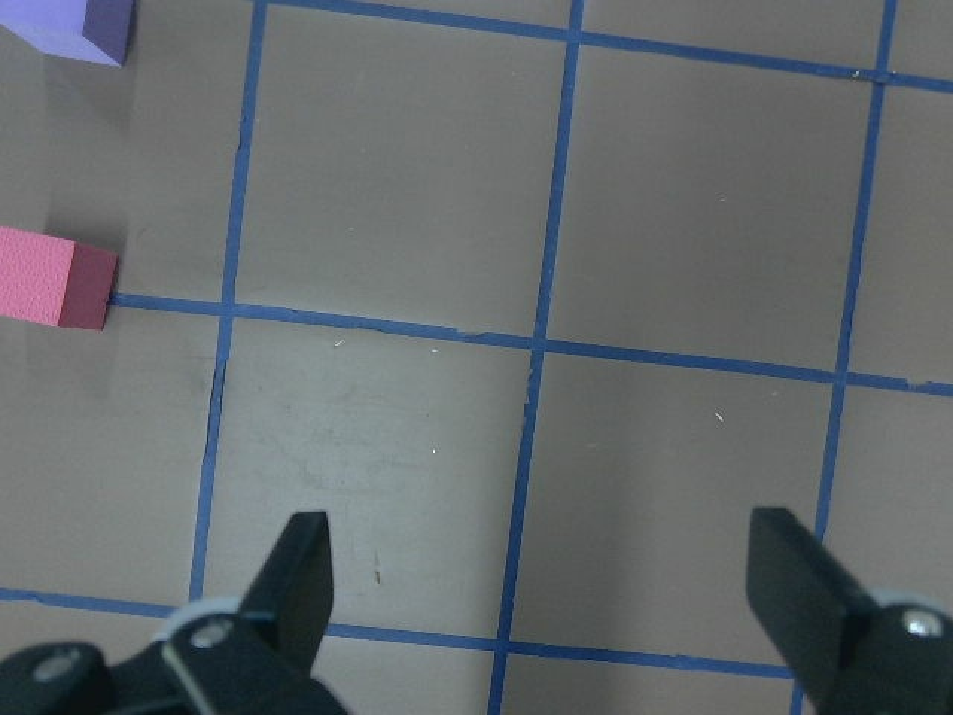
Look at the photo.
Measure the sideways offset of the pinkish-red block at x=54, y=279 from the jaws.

The side offset from the fingertips to the pinkish-red block at x=54, y=279 works out to 31.0 cm to the left.

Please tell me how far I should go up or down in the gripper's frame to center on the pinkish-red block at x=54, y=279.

Looking through the wrist camera, the vertical separation between the gripper's forward line and the pinkish-red block at x=54, y=279 is 2.5 cm up.

